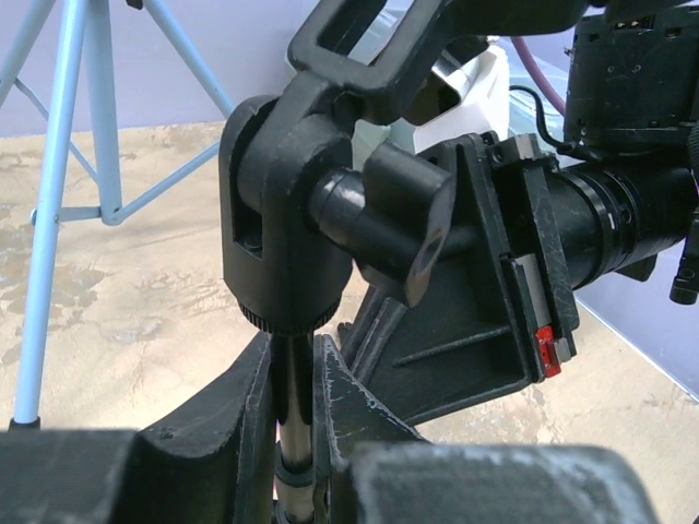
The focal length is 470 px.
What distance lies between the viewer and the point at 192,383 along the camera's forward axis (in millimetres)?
369

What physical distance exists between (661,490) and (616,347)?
168mm

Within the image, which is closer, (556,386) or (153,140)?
(556,386)

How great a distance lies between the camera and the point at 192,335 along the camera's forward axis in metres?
0.402

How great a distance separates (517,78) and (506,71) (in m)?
0.292

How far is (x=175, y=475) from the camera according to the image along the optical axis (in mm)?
36

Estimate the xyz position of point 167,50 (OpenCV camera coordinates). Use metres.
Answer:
(-0.235, -0.272, 0.591)

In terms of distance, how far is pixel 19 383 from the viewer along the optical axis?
11.16 inches

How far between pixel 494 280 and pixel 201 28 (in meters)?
0.573

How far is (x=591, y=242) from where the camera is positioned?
206 millimetres

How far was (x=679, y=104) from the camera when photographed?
201 mm

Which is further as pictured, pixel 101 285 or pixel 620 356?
pixel 620 356

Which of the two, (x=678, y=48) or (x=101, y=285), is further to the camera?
(x=101, y=285)

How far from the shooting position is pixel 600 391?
1.599 feet

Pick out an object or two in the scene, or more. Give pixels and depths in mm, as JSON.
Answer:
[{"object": "black mic tripod", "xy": [284, 229], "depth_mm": 67}]

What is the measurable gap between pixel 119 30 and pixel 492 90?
1.702ft

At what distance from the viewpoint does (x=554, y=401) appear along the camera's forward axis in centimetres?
46.0

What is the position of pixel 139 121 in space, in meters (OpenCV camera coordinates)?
(-0.289, -0.192, 0.628)
